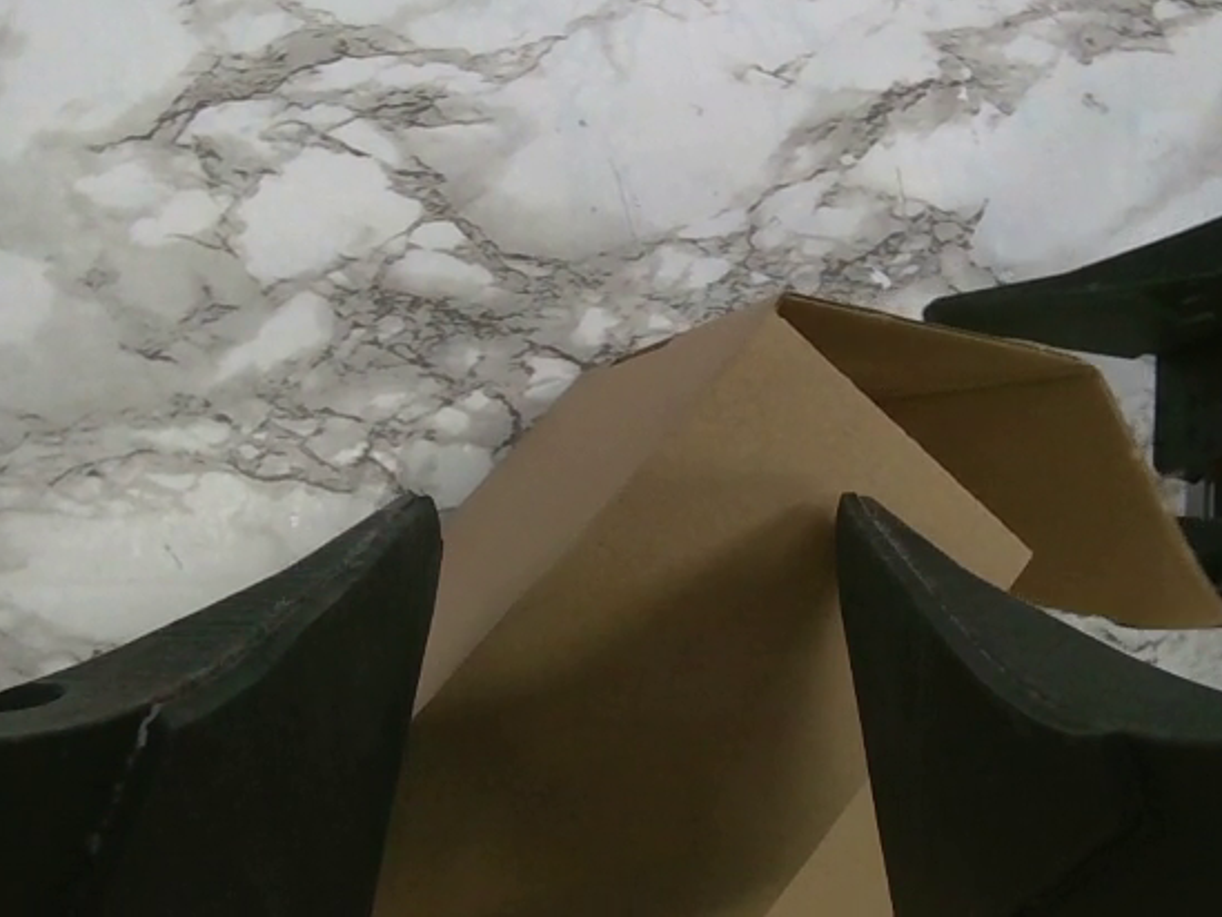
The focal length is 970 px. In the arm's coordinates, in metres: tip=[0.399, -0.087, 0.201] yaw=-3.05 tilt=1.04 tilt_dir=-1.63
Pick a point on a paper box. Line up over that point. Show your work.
Paper box: at (708, 584)
Going straight down, the gripper lands at: (634, 516)
Gap right in the image ≈ 0.011 m
Gap up in the image ≈ -0.010 m
Image right, in the arm's axes = (cos(yaw), sin(yaw)) = (cos(-3.05), sin(-3.05)) = (-0.996, -0.091)
Image up, in the arm's axes = (-sin(yaw), cos(yaw)) = (0.091, -0.996)
Move = gap right × image right + gap up × image up = 0.011 × (-0.996, -0.091) + (-0.010) × (0.091, -0.996) = (-0.012, 0.009) m
Goal = tip + move = (0.399, -0.087) + (-0.012, 0.009) = (0.387, -0.078) m
Distance to move = √((-0.012)² + 0.009²) = 0.015 m
Lined up already (within 0.02 m)? 0.015 < 0.02, so yes
